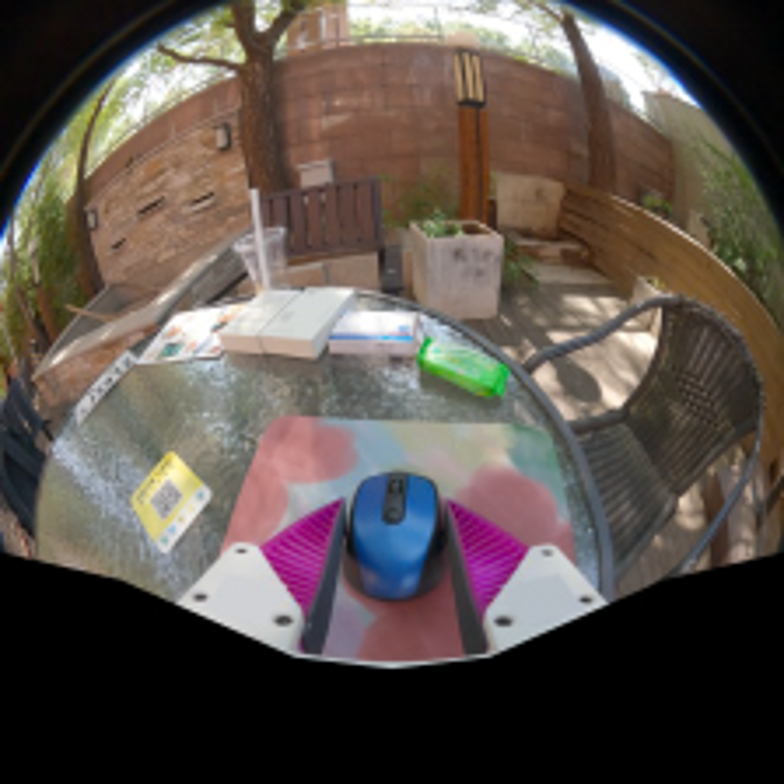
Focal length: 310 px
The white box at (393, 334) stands 1.7 cm high.
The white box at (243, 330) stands 2.9 cm high.
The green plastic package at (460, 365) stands 2.0 cm high.
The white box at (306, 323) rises 2.7 cm from the work surface.
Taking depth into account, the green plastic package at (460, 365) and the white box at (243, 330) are 26.5 cm apart.
